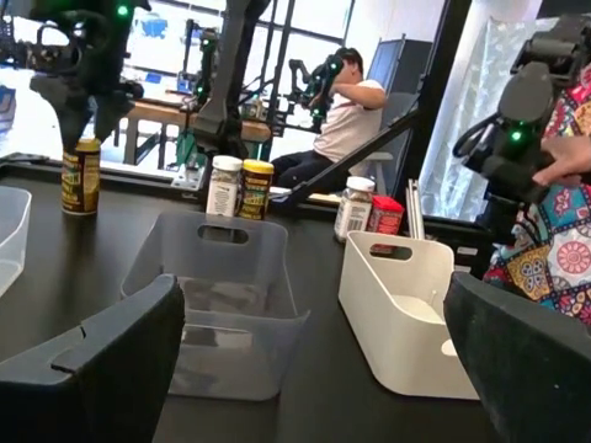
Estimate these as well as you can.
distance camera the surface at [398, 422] 13.8 in
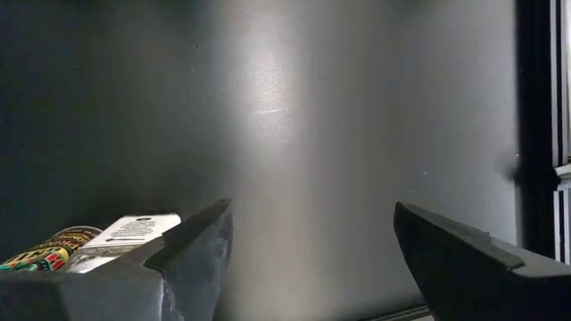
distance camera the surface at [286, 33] 9.2 in
